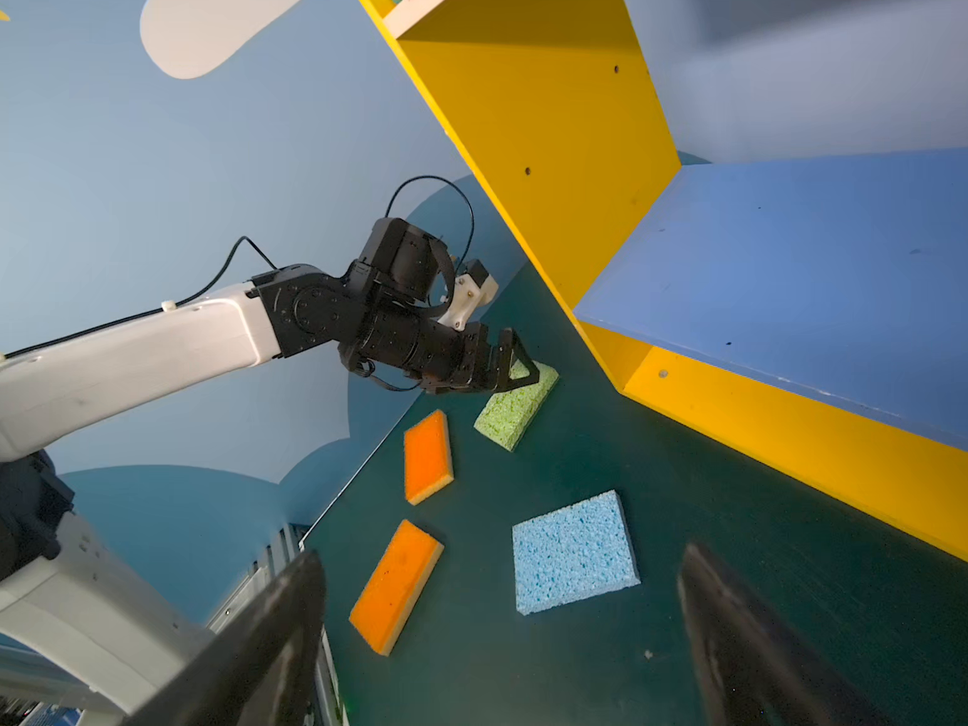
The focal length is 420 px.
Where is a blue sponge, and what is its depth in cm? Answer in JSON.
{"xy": [575, 562], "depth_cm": 39.7}
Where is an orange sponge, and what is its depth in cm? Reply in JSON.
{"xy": [379, 614], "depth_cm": 48.2}
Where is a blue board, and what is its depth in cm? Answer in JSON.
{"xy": [884, 282], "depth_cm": 26.2}
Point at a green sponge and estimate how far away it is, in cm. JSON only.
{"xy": [509, 413], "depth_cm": 56.1}
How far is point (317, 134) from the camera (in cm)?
63.2
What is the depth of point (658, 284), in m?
0.372
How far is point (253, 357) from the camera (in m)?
0.326
